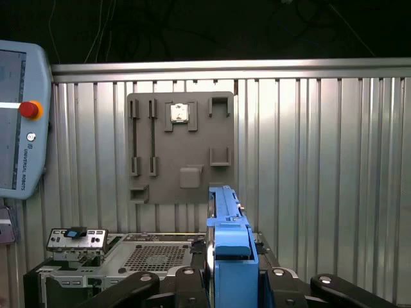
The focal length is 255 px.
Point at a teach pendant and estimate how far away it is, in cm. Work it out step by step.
Position in the image: (18, 122)
Edges: (26, 43), (26, 198)
Apparent size = 198 - 43 = 155 px
Actual size ≈ 29.2 cm
Distance from the camera = focal length * actual size / apparent size = 255 * 29.2 / 155 = 48.0 cm
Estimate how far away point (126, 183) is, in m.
0.512
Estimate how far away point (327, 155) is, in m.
0.496
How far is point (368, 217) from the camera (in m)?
0.498
